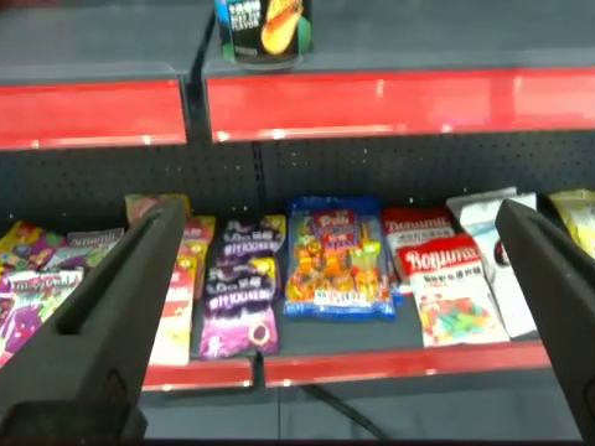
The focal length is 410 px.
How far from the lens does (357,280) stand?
604mm

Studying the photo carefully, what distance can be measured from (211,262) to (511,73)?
51.5 cm

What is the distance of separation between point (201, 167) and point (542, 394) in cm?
86.6

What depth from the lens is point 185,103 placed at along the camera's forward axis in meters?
0.279

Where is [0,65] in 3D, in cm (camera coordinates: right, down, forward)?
(-20.7, -11.0, 29.5)

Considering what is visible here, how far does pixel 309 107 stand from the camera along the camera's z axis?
0.903 feet

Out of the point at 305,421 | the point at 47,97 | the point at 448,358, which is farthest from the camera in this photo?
the point at 305,421

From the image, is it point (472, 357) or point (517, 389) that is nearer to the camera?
point (472, 357)

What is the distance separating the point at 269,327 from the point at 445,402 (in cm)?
52.7

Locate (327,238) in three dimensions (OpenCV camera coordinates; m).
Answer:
(0.049, 0.025, 0.655)

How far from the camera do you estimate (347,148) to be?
2.192 ft

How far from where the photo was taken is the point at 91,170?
68.6 centimetres

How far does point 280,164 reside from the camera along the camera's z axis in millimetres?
683

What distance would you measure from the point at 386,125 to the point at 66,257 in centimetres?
61.9

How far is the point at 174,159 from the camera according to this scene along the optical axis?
0.675 meters

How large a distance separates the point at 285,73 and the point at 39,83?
0.164 meters

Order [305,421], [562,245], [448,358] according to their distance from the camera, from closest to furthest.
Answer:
[562,245] → [448,358] → [305,421]

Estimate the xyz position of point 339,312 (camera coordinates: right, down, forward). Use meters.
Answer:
(0.059, 0.128, 0.578)

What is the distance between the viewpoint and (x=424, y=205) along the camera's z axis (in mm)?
748

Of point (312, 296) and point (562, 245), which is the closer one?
point (562, 245)

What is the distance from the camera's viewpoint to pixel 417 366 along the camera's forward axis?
1.866ft

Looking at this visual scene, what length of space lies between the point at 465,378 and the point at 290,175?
2.034ft

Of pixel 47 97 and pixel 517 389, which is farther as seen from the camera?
pixel 517 389
